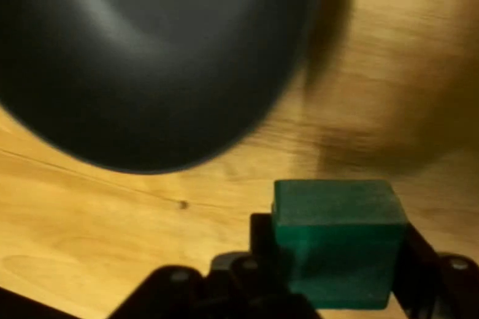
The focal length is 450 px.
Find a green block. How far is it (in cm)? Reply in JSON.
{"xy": [338, 218], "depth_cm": 14.1}
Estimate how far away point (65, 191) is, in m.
0.340
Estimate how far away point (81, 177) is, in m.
0.325
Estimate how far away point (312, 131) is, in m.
0.239
